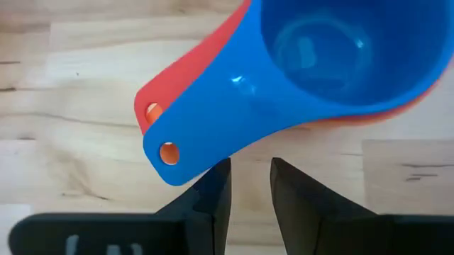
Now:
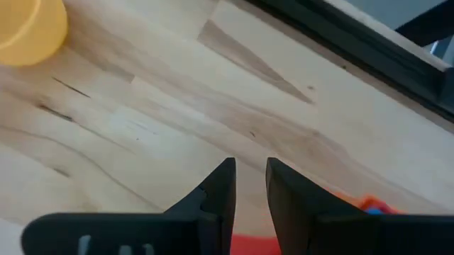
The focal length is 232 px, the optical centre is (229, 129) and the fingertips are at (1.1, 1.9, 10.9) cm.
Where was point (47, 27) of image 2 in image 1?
out of view
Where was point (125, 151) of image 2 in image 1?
[72, 90]
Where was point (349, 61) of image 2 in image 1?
out of view
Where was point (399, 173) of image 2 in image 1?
out of view
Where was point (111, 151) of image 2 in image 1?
[60, 96]
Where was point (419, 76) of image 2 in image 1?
out of view
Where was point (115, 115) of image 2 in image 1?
[48, 64]
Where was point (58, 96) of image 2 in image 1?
out of view
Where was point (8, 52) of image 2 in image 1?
out of view
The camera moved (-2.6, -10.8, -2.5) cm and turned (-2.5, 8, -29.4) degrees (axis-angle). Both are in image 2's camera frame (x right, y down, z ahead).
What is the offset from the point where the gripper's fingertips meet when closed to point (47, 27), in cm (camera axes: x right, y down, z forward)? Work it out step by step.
Match in image 1: out of view, so can't triangulate
Depth by eye ≈ 14.4 cm
Right of the camera ≈ -11.5 cm
Down from the camera ≈ -6.4 cm
From the fingertips = (right, down, depth) − fingertips = (-11.5, -6.4, 14.4) − (1.1, 1.9, 10.9) = (-12.6, -8.3, 3.5) cm
Would the fingertips close on that exact spot? no
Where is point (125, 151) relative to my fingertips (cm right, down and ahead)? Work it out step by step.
Match in image 1: (72, 90)
Lens distortion: small
With the camera's turn undone = (72, 90) rotated by (2.5, -8, 29.4) degrees = (67, -15)
Shift in y = -15 − 151 = -166 px
Pixels from centre = -15 − 129 = -144 px
Depth = (focal length × move down − pixels from centre × move ahead) ÷ shift = (232 × (-10.8) − (-144) × (-2.5)) ÷ (-166) = (-2505.6 − 360) ÷ (-166) = -2865.6 ÷ (-166) = 17.3 cm
Right of the camera = (x − centre x) × depth ÷ focal length = (125 − 229) × 17.3 ÷ 232 = -7.8 cm
Down from the camera = (y − centre y) × depth ÷ focal length = (151 − 129) × 17.3 ÷ 232 = 1.6 cm
From the fingertips = (right, down, depth) − fingertips = (-7.8, 1.6, 17.3) − (1.1, 1.9, 10.9) = (-8.9, -0.3, 6.4) cm
Would the fingertips close on that exact spot? no
